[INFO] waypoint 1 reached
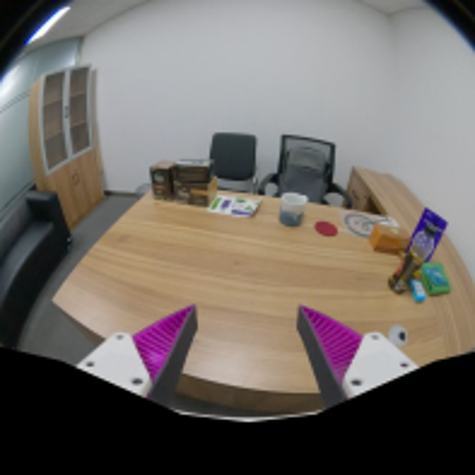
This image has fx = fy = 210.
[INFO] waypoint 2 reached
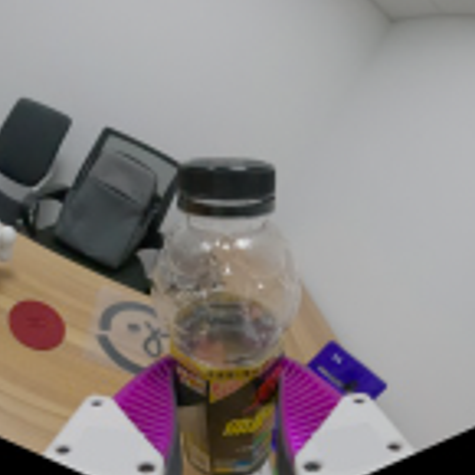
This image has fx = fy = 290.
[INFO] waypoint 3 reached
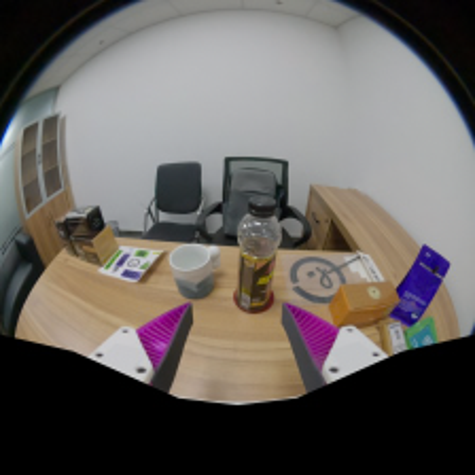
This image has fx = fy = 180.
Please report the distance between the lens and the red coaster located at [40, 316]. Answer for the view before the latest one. Approximately 32.9 cm.
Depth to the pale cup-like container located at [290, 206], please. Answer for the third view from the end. I'd say 67.6 cm.
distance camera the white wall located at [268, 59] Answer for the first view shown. Its depth is about 129.1 cm.
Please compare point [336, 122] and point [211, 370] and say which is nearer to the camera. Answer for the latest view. The nearer one is point [211, 370].
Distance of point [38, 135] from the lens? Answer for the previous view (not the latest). It's about 103.4 cm away.
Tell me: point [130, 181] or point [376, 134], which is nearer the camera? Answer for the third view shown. Point [376, 134], it seems.
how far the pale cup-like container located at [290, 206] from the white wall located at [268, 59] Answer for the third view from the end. Roughly 154.9 cm.
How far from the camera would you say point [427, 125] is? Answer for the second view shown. Depth: 96.1 cm.
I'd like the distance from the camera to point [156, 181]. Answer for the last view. I'd say 132.4 cm.
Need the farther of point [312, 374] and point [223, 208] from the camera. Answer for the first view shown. It's point [223, 208].
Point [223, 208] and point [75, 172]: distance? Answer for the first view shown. Around 209.1 cm, point to point.
